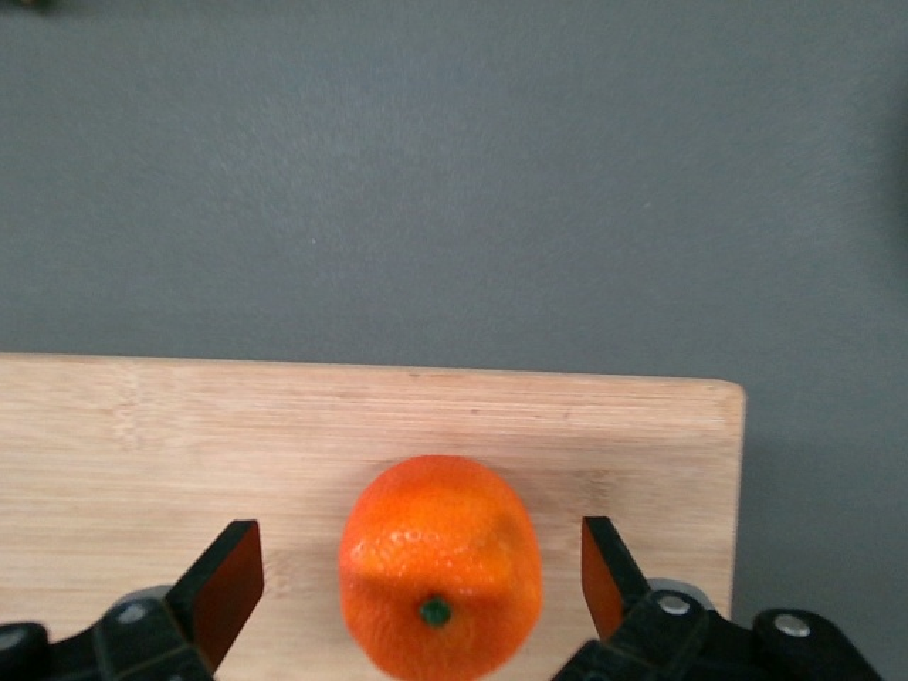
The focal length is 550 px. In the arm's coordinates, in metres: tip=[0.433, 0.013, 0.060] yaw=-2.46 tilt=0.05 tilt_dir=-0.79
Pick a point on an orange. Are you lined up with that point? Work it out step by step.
Orange: at (440, 549)
Where the gripper would land: (423, 554)
Error right in the image ~ 0.006 m
Error up in the image ~ 0.004 m
Image right, in the arm's axes = (cos(yaw), sin(yaw)) = (cos(-2.46), sin(-2.46)) = (-0.777, -0.630)
Image up, in the arm's axes = (-sin(yaw), cos(yaw)) = (0.630, -0.777)
Move = error right * image right + error up * image up = 0.006 * (-0.777, -0.630) + 0.004 * (0.630, -0.777) = (-0.002, -0.007) m
New position = tip + move = (0.433, 0.013) + (-0.002, -0.007) = (0.431, 0.006) m
Length of the move = sqrt((-0.002)**2 + (-0.007)**2) = 0.007 m
Lined up (within 0.02 m)? 0.007 < 0.02, so yes
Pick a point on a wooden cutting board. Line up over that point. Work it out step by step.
Wooden cutting board: at (131, 457)
Where the gripper would land: (423, 554)
Error right in the image ~ -0.119 m
Error up in the image ~ 0.019 m
Image right, in the arm's axes = (cos(yaw), sin(yaw)) = (cos(-2.46), sin(-2.46)) = (-0.777, -0.630)
Image up, in the arm's axes = (-sin(yaw), cos(yaw)) = (0.630, -0.777)
Move = error right * image right + error up * image up = -0.119 * (-0.777, -0.630) + 0.019 * (0.630, -0.777) = (0.104, 0.060) m
New position = tip + move = (0.433, 0.013) + (0.104, 0.060) = (0.537, 0.073) m
Length of the move = sqrt(0.104**2 + 0.060**2) = 0.120 m
Lined up before the move (within 0.02 m)? 0.120 >= 0.02, so no
